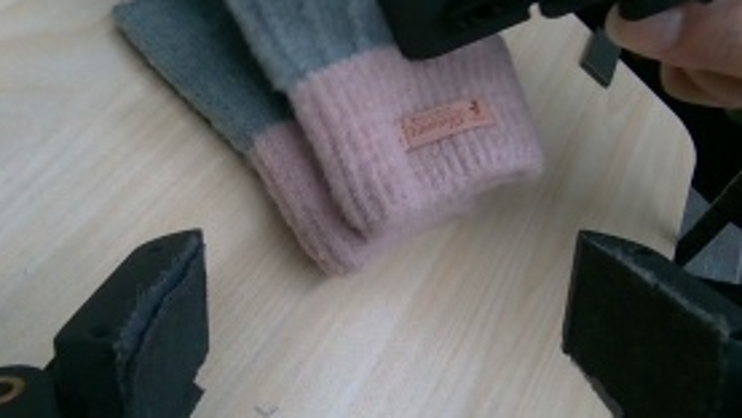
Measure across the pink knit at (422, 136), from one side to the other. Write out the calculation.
Physical span ≈ 5.3 cm
Edge pixels: (388, 49), (451, 208)
Span in the image = √((451 − 388)² + (208 − 49)²) = 171 px
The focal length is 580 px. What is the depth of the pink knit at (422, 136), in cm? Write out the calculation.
Depth = focal length × physical span ÷ span in the image = 580 × 5.3 ÷ 171 = 18.0 cm
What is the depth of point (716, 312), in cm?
7.1
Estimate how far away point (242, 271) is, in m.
0.179
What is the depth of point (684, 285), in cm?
7.8
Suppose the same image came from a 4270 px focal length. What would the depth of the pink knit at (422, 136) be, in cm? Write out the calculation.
Depth = focal length × physical span ÷ span in the image = 4270 × 5.3 ÷ 171 = 132.3 cm
